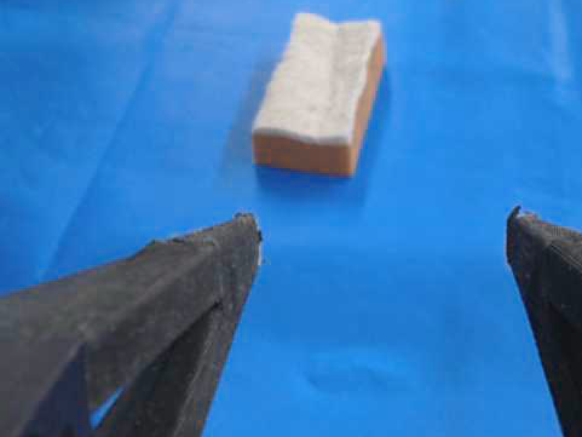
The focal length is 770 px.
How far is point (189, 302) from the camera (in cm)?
12.5
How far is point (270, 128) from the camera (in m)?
0.408
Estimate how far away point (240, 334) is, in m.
0.353
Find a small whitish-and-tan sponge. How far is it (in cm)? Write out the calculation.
Location: (312, 116)
Opposite edges: (271, 80), (370, 107)
Size in pixels = √((370 − 271)² + (107 − 80)²) = 103 px
Physical size ≈ 5.9 cm
Distance = focal length × physical size / size in pixels = 770 × 5.9 / 103 = 44.1 cm
